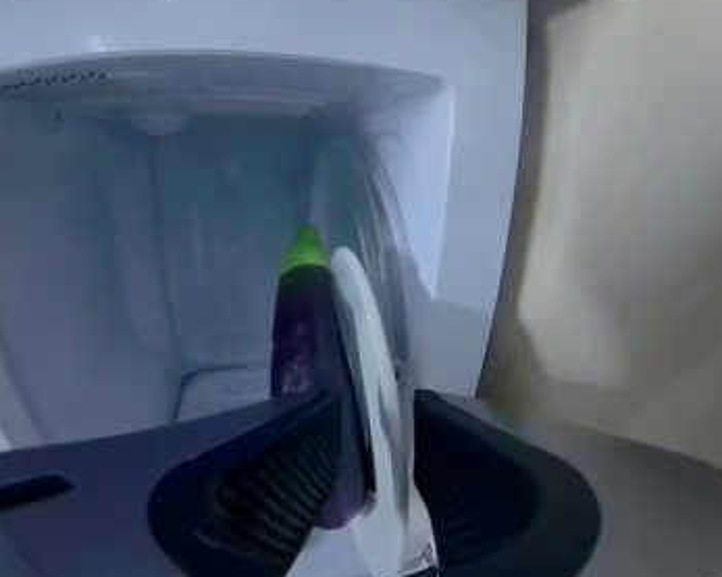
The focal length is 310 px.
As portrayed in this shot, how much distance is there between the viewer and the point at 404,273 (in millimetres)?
134

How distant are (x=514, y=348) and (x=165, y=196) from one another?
344mm

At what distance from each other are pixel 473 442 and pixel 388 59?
0.109 m

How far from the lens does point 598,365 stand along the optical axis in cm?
9.4

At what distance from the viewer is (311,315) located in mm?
138

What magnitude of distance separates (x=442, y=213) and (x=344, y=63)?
2.27 inches

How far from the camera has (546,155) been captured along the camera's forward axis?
0.103m

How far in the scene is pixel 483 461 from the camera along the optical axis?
75 mm

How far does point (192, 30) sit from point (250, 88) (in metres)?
0.045

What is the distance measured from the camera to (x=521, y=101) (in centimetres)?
9.1

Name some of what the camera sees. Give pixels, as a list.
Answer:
- white plate (377, 430)

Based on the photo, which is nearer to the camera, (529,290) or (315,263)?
(529,290)

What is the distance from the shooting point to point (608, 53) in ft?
0.222

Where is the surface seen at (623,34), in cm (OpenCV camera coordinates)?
(8.4, -7.7, 6.1)

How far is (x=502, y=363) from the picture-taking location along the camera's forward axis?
5.58 inches

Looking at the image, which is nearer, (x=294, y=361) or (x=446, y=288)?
(x=446, y=288)

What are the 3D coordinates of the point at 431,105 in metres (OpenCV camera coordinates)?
(0.025, -0.063, 0.096)

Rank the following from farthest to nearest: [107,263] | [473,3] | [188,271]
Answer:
[188,271]
[107,263]
[473,3]
